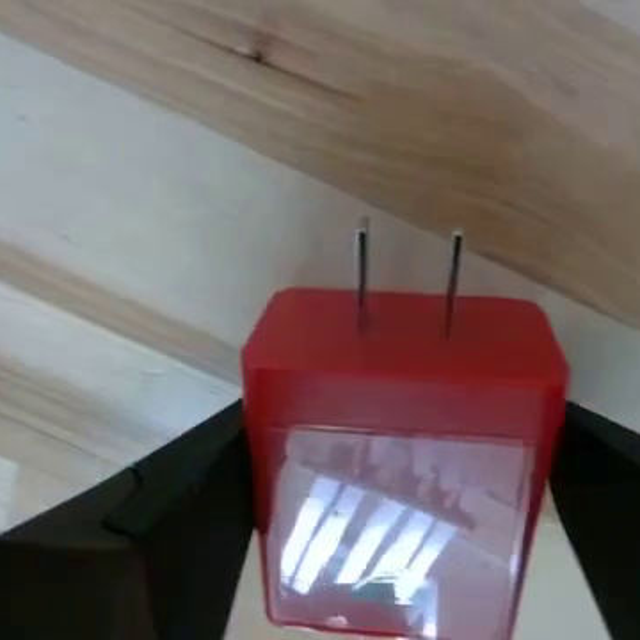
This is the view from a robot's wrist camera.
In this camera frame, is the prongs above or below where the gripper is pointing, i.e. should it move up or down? up
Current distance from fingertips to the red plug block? 1.0 in
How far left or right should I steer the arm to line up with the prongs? 0.4 in left
